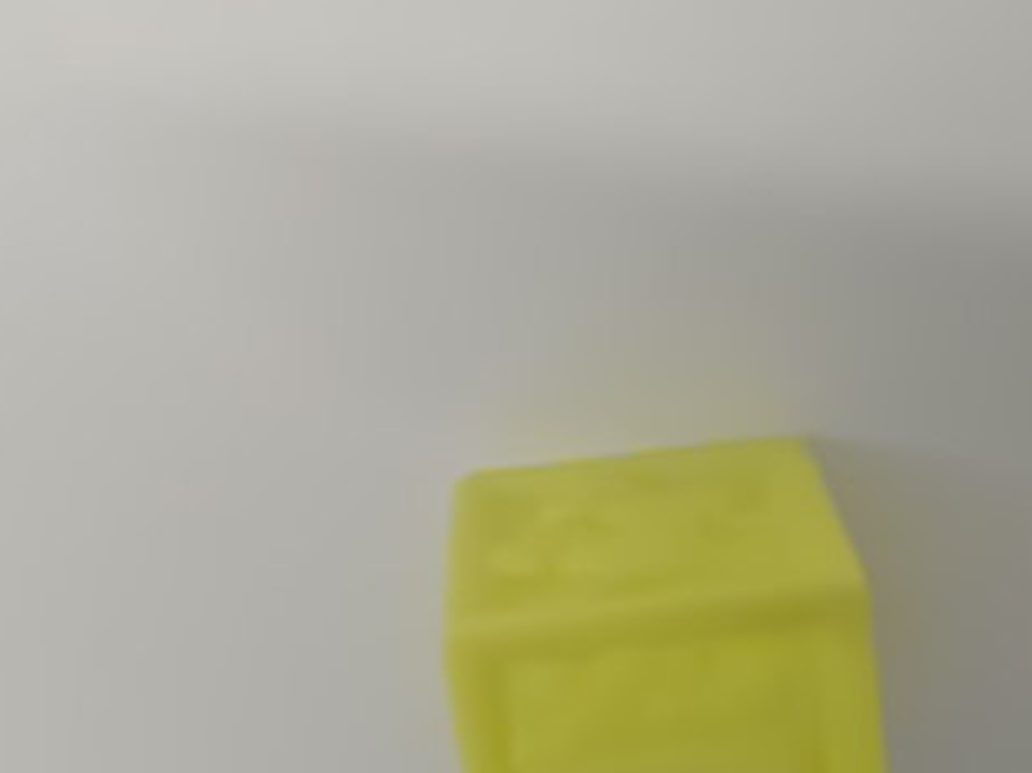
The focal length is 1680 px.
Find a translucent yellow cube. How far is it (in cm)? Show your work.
Pixel: (662, 608)
Edge pixels: (459, 738), (878, 694)
Size in the image = √((878 - 459)² + (738 - 694)²) = 421 px
True size ≈ 5.3 cm
Depth = focal length · true size / size in the image = 1680 · 5.3 / 421 = 21.1 cm
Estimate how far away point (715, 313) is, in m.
0.251
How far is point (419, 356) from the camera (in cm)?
25.3
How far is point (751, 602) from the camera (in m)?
0.209
